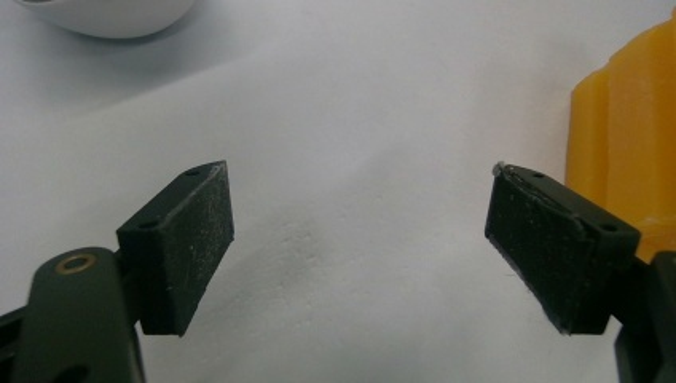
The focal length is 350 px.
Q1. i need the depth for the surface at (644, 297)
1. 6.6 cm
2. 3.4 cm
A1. 1. 6.6 cm

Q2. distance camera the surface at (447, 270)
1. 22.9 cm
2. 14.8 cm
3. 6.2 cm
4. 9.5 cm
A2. 2. 14.8 cm

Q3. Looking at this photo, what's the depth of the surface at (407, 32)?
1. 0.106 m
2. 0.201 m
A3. 2. 0.201 m

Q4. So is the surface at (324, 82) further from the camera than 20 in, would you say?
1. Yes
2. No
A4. 2. No

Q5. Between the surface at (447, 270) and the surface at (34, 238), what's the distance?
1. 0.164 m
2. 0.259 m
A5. 1. 0.164 m

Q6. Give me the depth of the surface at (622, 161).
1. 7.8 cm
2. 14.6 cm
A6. 2. 14.6 cm

